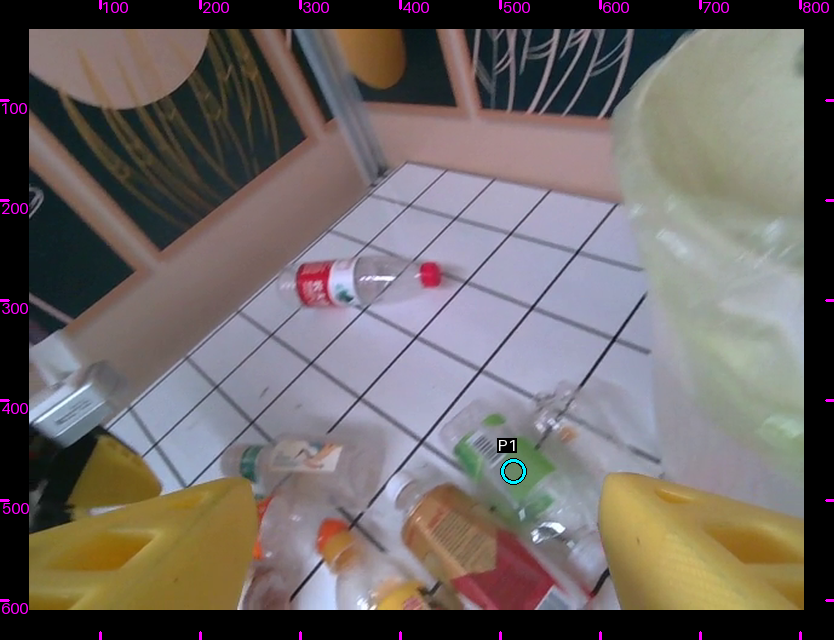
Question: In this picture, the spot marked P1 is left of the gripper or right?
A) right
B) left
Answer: A

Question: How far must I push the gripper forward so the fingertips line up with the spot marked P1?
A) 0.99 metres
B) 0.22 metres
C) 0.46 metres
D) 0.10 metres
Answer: B

